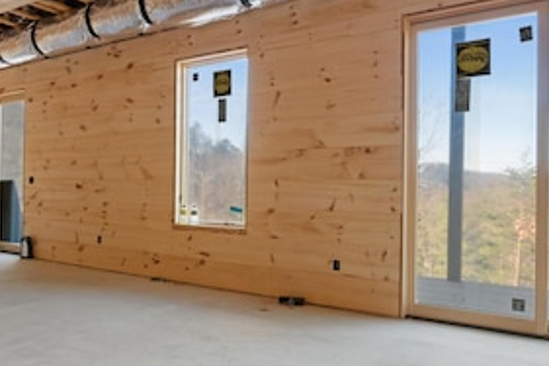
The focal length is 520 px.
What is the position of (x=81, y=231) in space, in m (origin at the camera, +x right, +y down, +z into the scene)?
(-2.32, 0.58, 5.88)

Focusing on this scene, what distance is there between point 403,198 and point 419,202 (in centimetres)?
15

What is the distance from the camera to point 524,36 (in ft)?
13.1

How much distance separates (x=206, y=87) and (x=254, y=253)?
5.74ft

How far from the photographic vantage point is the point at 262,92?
4.75 metres

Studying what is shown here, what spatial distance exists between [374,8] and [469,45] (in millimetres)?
721

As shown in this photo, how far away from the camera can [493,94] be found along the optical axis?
4.08 m

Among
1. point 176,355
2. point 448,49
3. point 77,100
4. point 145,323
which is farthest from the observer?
point 77,100

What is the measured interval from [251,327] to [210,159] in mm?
2094

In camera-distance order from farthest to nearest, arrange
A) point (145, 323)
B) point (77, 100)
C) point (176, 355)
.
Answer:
point (77, 100), point (145, 323), point (176, 355)

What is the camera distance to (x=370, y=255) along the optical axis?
4247 millimetres

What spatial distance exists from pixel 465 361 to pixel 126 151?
3778 mm

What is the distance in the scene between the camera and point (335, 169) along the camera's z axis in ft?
14.4

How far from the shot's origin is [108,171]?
5.68 meters

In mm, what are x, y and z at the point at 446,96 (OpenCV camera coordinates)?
(1177, -625, 4207)

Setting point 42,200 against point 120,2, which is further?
point 42,200

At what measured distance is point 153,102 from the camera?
5.38 m

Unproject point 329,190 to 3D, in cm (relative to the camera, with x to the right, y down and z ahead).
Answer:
(38, 6, 442)

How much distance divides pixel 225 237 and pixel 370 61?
1952mm

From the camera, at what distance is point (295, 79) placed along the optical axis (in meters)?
4.59

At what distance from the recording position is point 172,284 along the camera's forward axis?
5004 mm
